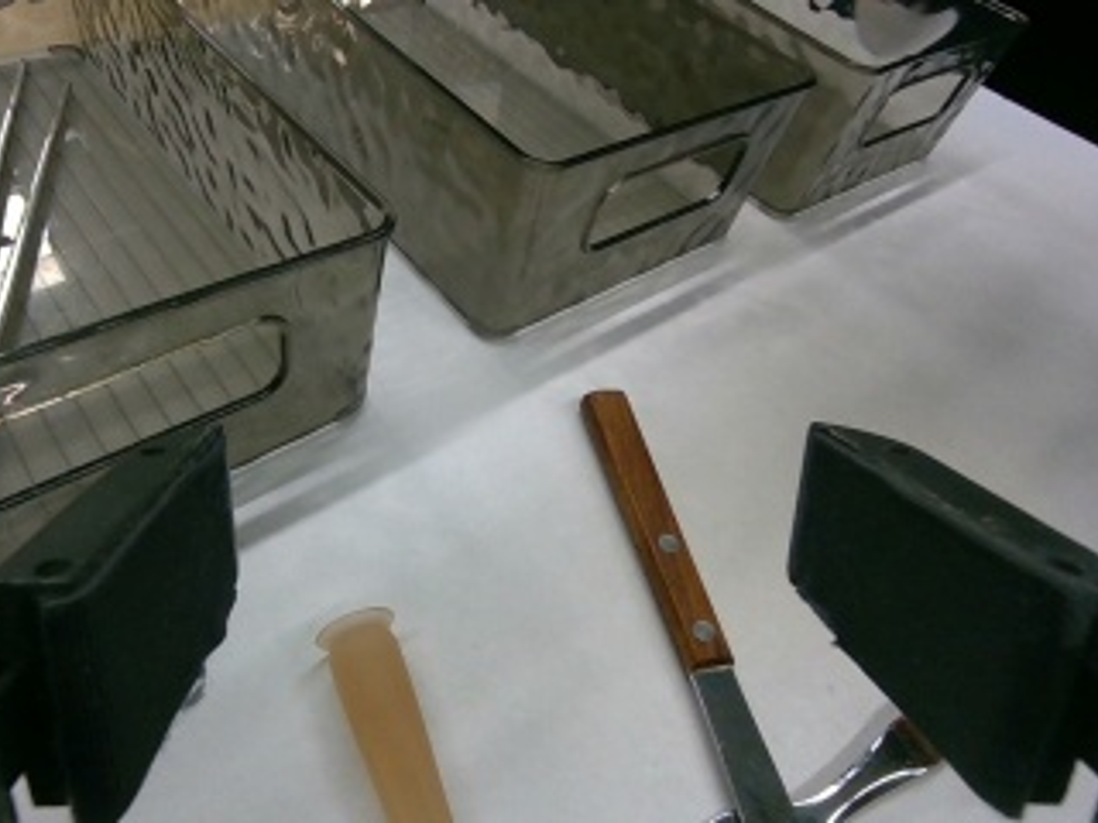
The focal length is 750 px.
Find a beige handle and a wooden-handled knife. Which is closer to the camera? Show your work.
Beige handle: pixel (389, 728), depth ≈ 17.8 cm
Wooden-handled knife: pixel (653, 516), depth ≈ 22.9 cm
Depths: 17.8 < 22.9
Closer: beige handle
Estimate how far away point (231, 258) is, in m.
0.281
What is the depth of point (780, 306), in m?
0.319
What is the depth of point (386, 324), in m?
0.277
